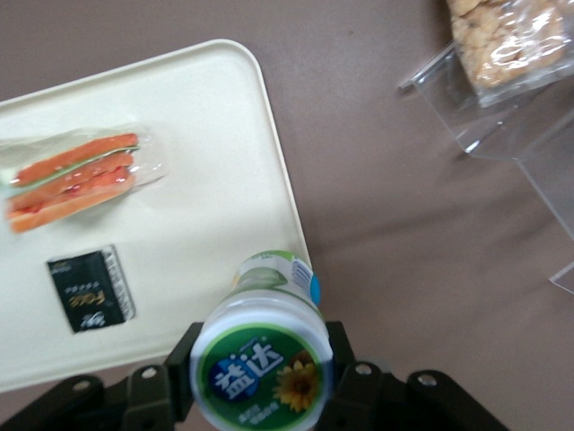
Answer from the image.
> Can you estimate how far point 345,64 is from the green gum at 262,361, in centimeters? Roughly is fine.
26
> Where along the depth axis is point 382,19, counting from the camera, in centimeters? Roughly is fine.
29
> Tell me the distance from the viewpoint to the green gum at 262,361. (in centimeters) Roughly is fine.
12
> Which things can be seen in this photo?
There is a white tray, a wrapped sandwich-like item, a small dark packet, a white and green bottle, a clear plastic container, a bag of tan food and a black gripper.
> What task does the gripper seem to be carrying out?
It seems to be picking up or moving a white and green bottle at the edge of a tray.
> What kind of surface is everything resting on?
Everything is on a plain brownish-grey tabletop or similar flat surface.
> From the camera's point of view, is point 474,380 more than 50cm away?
no
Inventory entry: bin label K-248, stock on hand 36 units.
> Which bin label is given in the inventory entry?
K-248
